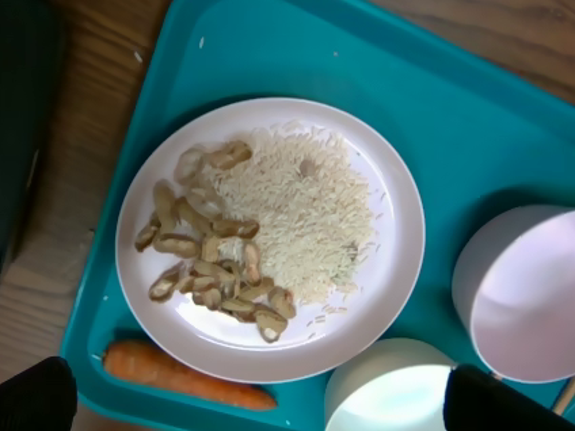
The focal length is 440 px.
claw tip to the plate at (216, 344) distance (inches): 8
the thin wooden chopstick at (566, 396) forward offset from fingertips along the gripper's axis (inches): 7
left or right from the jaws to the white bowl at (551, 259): right
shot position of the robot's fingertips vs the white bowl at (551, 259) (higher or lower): lower
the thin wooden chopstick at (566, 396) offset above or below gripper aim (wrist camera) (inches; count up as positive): -8
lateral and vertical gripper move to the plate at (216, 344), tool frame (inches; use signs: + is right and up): [-1, -5]
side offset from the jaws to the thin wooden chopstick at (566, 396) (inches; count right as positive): 10
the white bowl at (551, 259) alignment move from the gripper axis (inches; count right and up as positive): [8, -3]
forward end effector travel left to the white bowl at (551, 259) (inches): 8
